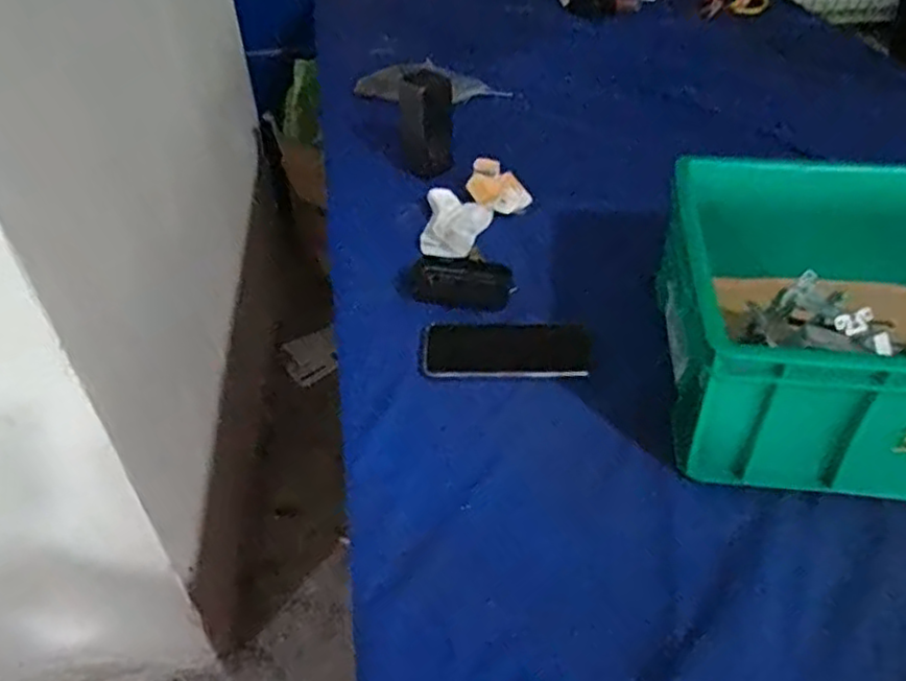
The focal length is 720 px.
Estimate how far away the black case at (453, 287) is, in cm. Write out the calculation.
Opposite edges: (405, 275), (515, 287)
True size parallel to the image plane ≈ 11.9 cm
Size in pixels = √((515 − 405)² + (287 − 275)²) = 111 px
Distance from the camera = focal length × true size ÷ size in pixels = 720 × 11.9 ÷ 111 = 77.2 cm
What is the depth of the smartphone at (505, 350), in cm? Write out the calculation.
Opposite edges: (420, 350), (591, 350)
True size parallel to the image plane ≈ 16.9 cm
Size in pixels = 591 − 420 = 171 px
Distance from the camera = focal length × true size ÷ size in pixels = 720 × 16.9 ÷ 171 = 71.2 cm
